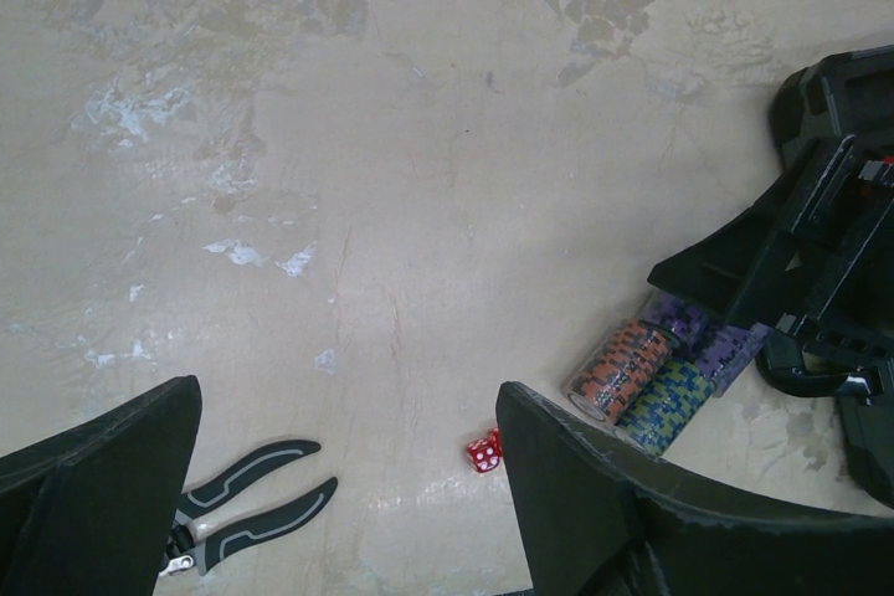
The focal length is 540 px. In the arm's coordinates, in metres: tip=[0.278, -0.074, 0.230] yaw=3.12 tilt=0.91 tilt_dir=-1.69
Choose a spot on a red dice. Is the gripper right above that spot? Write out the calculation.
Red dice: at (484, 453)
Where the gripper would land: (322, 358)
Error right in the image ~ 0.112 m
Error up in the image ~ -0.066 m
Image right, in the arm's axes = (cos(yaw), sin(yaw)) = (cos(3.12), sin(3.12)) = (-1.000, 0.022)
Image up, in the arm's axes = (-sin(yaw), cos(yaw)) = (-0.022, -1.000)
Move = error right * image right + error up * image up = 0.112 * (-1.000, 0.022) + (-0.066) * (-0.022, -1.000) = (-0.111, 0.068) m
New position = tip + move = (0.278, -0.074) + (-0.111, 0.068) = (0.167, -0.006) m
Length of the move = sqrt((-0.111)**2 + 0.068**2) = 0.130 m
Lined up (within 0.02 m)? 0.130 >= 0.02, so no
